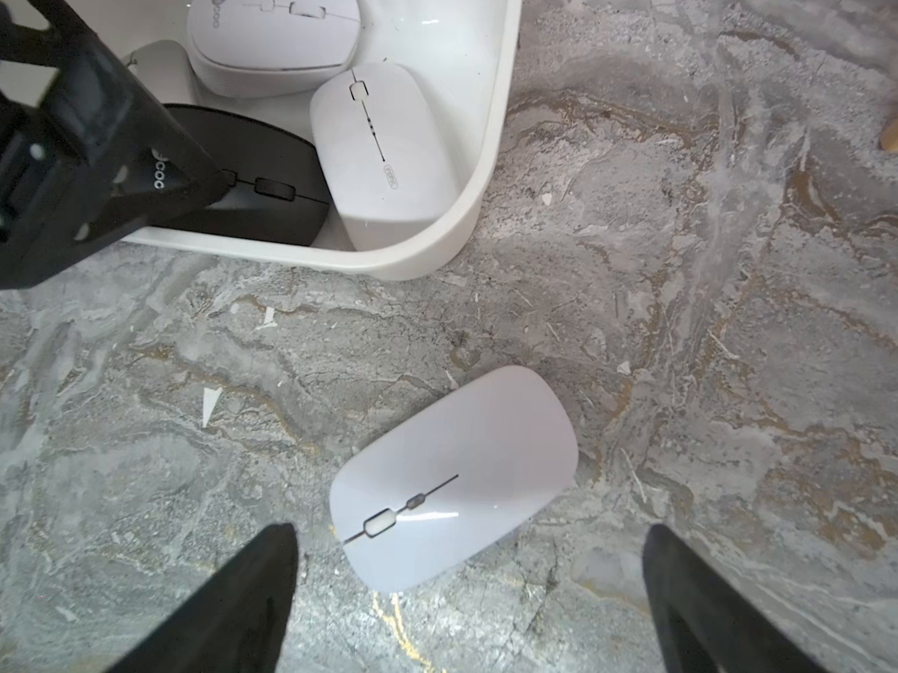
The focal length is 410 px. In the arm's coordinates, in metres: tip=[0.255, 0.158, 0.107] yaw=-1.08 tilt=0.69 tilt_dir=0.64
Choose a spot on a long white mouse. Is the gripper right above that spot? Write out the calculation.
Long white mouse: pixel (388, 168)
Where the gripper would land: (494, 486)
Error right in the image ≈ -0.047 m
Error up in the image ≈ 0.128 m
Image right, in the arm's axes = (cos(yaw), sin(yaw)) = (cos(-1.08), sin(-1.08)) = (0.471, -0.882)
Image up, in the arm's axes = (-sin(yaw), cos(yaw)) = (0.882, 0.471)
Move = error right · image right + error up · image up = -0.047 · (0.471, -0.882) + 0.128 · (0.882, 0.471) = (0.091, 0.102) m
Goal = tip + move = (0.255, 0.158) + (0.091, 0.102) = (0.346, 0.260) m
Distance to move = √(0.091² + 0.102²) = 0.137 m
Lined up (within 0.02 m)? 0.137 ≥ 0.02, so no
